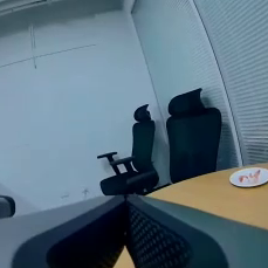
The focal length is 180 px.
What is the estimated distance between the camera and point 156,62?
1.699 m

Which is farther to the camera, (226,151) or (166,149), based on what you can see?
(166,149)

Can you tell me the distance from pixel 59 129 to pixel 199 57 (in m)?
1.678

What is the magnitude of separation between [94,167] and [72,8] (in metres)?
2.133

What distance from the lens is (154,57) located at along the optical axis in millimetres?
1710

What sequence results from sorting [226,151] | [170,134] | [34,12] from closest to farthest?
[226,151] < [170,134] < [34,12]

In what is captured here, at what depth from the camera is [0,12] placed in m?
1.432

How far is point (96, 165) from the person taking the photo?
208.2 cm

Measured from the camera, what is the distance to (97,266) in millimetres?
82

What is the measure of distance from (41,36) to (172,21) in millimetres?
1706

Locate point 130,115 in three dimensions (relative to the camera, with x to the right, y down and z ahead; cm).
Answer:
(-4.2, -22.5, 211.7)

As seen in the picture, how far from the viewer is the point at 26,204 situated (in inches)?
76.46

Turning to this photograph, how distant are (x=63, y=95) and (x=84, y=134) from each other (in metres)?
0.531

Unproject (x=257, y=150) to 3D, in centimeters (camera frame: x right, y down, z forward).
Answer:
(67.1, 10.5, 85.7)

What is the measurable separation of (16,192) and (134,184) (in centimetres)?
161.7

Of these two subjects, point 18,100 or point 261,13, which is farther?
point 18,100

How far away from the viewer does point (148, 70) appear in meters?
1.973

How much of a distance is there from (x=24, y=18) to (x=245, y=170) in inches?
111.28

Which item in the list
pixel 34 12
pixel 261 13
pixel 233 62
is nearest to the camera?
pixel 261 13

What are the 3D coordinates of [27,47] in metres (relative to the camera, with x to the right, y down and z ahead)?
(-1.369, -1.077, 1.859)

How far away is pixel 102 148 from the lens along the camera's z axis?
6.834 ft

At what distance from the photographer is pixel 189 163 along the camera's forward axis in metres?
1.206

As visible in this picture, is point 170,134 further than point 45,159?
No
